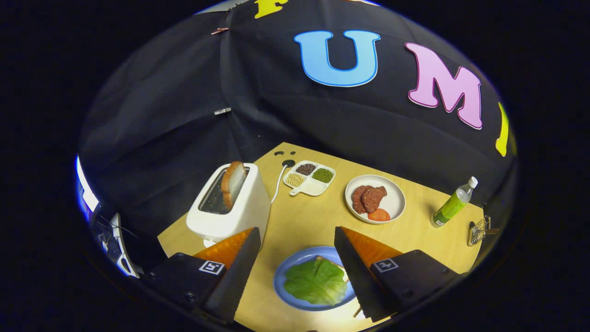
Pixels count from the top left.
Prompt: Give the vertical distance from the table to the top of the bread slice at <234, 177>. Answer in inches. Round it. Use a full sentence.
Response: Measured up from the table, the highest point of the bread slice at <234, 177> is at 9 inches.

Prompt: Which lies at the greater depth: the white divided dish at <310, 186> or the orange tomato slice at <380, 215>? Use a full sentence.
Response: Checking the white divided dish at <310, 186> against the orange tomato slice at <380, 215>, the farther from the camera turns out to be the white divided dish.

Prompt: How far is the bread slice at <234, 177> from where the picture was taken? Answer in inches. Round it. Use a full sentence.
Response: The distance between the lens and the bread slice at <234, 177> is 11 inches.

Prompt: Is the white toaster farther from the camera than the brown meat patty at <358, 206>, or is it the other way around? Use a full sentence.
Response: Of the white toaster and the brown meat patty at <358, 206>, the one with the larger depth is the brown meat patty.

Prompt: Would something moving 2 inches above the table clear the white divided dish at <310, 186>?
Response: Yep

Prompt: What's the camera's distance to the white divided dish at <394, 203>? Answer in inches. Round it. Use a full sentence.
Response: The camera is separated from the white divided dish at <394, 203> by 16 inches.

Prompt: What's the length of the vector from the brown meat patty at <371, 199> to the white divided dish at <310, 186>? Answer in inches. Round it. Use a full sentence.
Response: The distance from the brown meat patty at <371, 199> to the white divided dish at <310, 186> is 8 inches.

